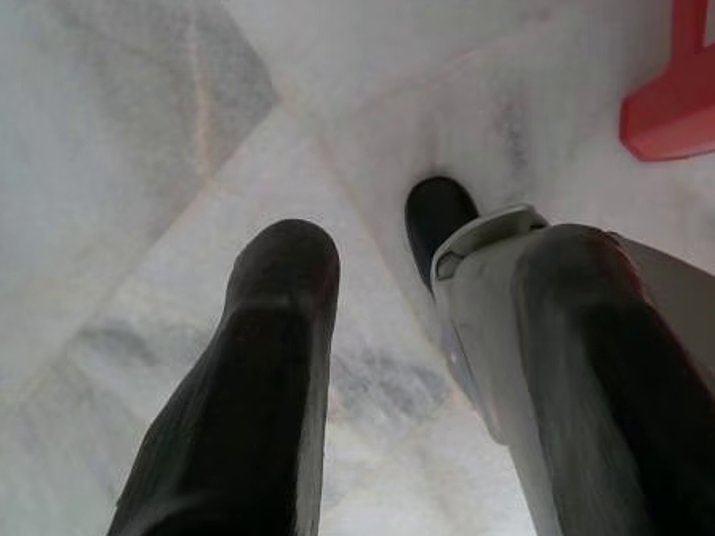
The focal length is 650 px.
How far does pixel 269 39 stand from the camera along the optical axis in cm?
62.5

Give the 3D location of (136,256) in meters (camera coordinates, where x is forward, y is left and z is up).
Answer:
(0.677, 0.227, 0.012)

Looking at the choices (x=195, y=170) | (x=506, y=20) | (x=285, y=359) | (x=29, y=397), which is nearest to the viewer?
(x=285, y=359)

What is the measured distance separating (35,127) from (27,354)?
243 millimetres

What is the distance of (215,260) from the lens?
0.666 m

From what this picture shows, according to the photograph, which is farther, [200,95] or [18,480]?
[18,480]

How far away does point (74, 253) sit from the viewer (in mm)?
686

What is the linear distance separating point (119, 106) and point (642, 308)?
661 mm

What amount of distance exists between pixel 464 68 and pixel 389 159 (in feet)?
0.368

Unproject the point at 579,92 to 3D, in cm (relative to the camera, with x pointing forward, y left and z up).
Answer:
(59.8, -21.0, 16.6)

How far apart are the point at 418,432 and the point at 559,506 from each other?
1.950 feet

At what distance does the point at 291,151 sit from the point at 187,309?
0.644 ft

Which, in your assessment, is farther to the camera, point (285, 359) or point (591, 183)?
point (591, 183)

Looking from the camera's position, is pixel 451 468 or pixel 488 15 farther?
pixel 451 468

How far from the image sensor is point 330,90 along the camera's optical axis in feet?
2.052

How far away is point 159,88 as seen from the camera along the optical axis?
64.6 cm

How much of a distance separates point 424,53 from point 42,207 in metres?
0.423

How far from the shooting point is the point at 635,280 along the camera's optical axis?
85mm

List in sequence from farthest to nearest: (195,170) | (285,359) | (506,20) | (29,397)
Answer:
1. (29,397)
2. (195,170)
3. (506,20)
4. (285,359)

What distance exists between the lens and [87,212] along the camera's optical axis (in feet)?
2.220

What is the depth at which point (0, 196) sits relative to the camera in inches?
27.06

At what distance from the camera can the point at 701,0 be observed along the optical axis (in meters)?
0.463

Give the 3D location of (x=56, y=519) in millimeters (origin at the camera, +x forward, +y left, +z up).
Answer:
(744, 334, -278)
